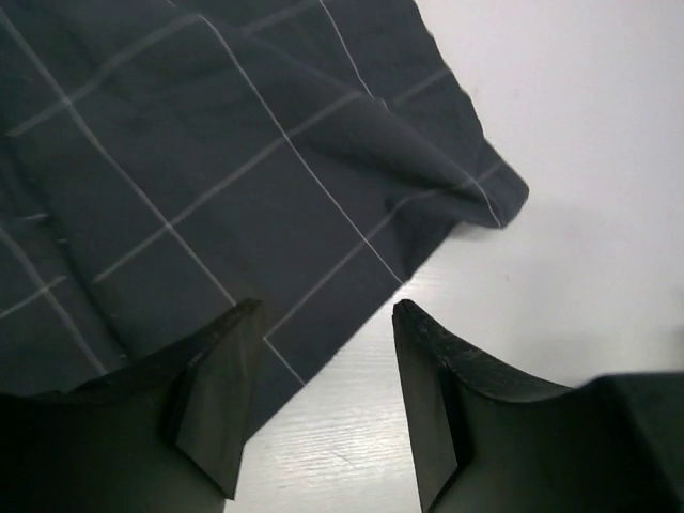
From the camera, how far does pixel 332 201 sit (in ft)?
0.933

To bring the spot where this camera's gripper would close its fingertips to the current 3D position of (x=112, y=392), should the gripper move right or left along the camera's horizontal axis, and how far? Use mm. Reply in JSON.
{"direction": "left", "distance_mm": 35}

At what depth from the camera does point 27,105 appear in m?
0.221

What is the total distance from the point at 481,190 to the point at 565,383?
234 mm

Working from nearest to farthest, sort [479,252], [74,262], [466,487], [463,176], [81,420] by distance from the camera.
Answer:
[81,420] → [466,487] → [74,262] → [463,176] → [479,252]

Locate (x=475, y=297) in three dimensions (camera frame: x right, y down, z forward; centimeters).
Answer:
(10.0, 2.7, 32.0)

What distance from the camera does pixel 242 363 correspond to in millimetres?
142

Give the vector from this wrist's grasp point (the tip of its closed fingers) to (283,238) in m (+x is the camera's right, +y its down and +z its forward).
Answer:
(-0.034, -0.032, 0.121)

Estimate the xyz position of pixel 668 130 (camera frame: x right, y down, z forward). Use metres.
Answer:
(0.343, -0.140, 0.439)

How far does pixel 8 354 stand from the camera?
0.678ft

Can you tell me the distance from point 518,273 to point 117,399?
320 mm

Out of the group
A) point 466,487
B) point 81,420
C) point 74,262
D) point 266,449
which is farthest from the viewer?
point 266,449

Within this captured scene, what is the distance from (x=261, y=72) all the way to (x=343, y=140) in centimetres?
7.0

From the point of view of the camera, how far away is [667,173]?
1.410 feet

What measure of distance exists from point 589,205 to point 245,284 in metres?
0.316

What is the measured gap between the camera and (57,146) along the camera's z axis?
0.226 m

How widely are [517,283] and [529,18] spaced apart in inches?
9.81

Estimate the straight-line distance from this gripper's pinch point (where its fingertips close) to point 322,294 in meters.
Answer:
0.126

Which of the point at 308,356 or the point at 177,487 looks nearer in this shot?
the point at 177,487

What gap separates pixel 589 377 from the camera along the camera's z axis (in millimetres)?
353

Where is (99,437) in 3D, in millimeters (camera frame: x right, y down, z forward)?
(-41, 30, 70)

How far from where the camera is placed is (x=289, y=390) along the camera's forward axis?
260mm

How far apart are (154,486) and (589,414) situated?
8.6 centimetres

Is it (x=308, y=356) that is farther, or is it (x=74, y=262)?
(x=308, y=356)

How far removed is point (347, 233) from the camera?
286 mm

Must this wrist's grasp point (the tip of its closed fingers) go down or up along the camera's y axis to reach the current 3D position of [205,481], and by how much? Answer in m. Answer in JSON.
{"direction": "down", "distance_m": 0.045}
